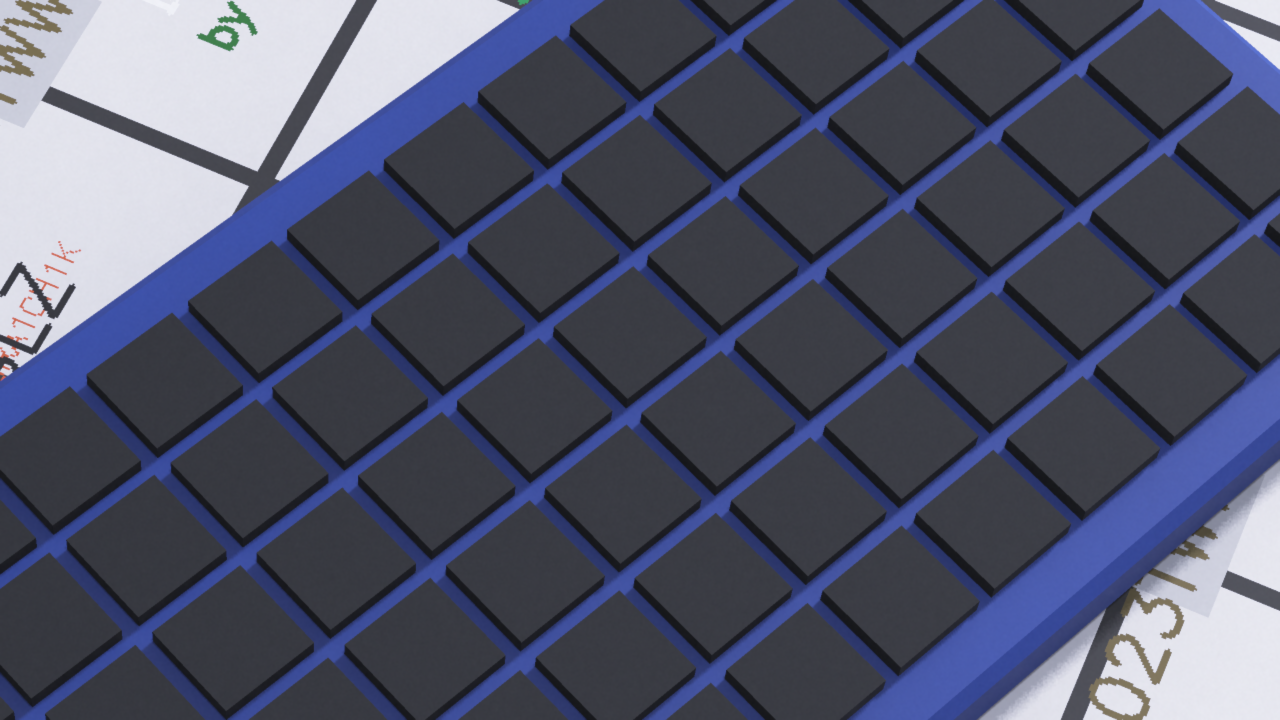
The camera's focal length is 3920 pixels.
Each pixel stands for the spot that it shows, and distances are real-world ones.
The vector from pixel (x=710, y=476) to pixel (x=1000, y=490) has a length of four centimetres.
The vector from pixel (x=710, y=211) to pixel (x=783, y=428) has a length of four centimetres.
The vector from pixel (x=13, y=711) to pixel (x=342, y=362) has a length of seven centimetres.
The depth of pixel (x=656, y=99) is sixty centimetres.
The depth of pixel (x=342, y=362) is fifty-seven centimetres.
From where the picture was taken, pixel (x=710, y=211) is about fifty-nine centimetres away.
